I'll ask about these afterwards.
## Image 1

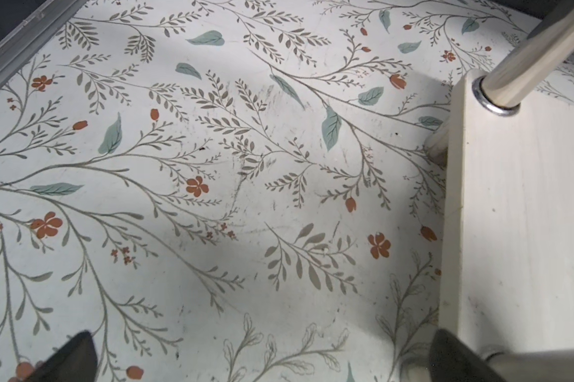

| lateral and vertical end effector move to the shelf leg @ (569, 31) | 15.5 cm to the right, 6.6 cm up. |
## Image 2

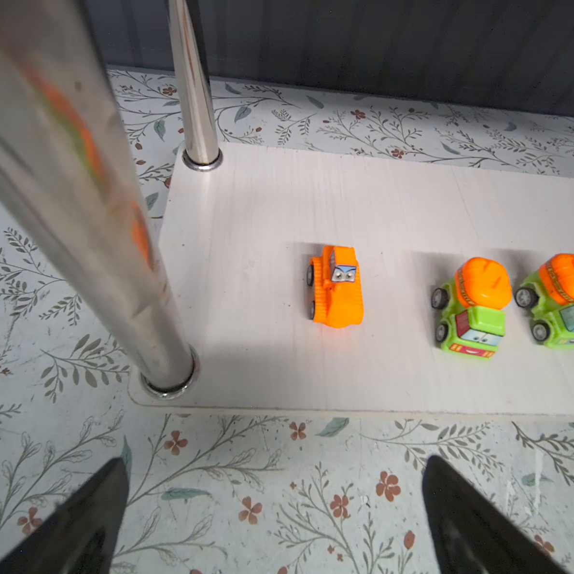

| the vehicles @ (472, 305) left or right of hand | Right. |
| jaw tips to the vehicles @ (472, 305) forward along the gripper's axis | 9.9 cm. |
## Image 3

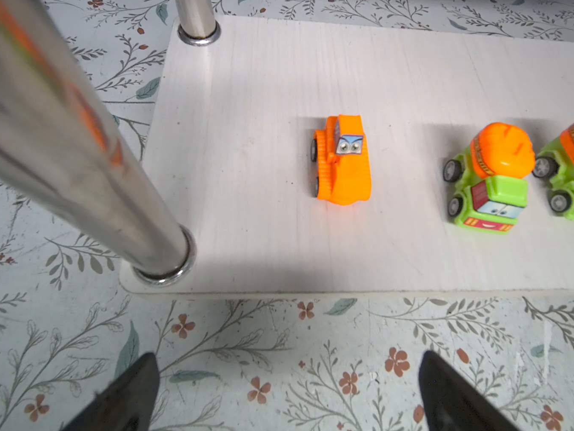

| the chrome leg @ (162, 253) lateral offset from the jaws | 5.2 cm to the left. |
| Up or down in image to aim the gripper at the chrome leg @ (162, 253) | Up. |
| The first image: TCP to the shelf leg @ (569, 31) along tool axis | 11.3 cm. |
